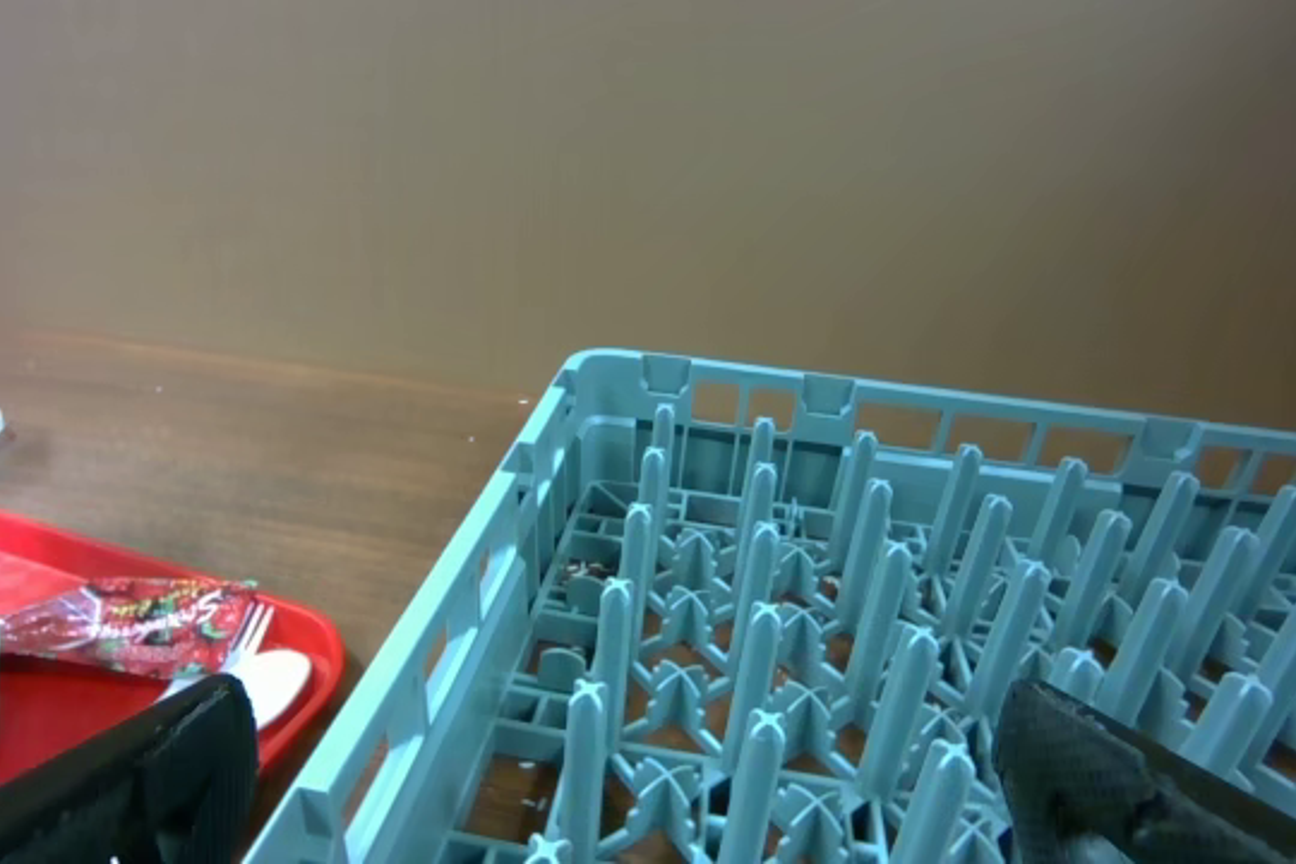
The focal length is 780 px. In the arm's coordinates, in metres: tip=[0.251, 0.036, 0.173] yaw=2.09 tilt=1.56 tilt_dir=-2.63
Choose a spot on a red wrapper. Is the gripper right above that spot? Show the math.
Red wrapper: pixel (150, 627)
Spot straight below the gripper: below the picture
Gap right in the picture ≈ -0.203 m
Gap up in the picture ≈ 0.205 m
Picture right, in the arm's axes = (cos(yaw), sin(yaw)) = (cos(2.09), sin(2.09)) = (-0.496, 0.868)
Picture up, in the arm's axes = (-sin(yaw), cos(yaw)) = (-0.868, -0.496)
Move = gap right × picture right + gap up × picture up = -0.203 × (-0.496, 0.868) + 0.205 × (-0.868, -0.496) = (-0.077, -0.278) m
Target = tip + move = (0.251, 0.036) + (-0.077, -0.278) = (0.174, -0.242) m
Distance to move = √((-0.077)² + (-0.278)²) = 0.288 m
Lined up (within 0.02 m)? 0.288 ≥ 0.02, so no
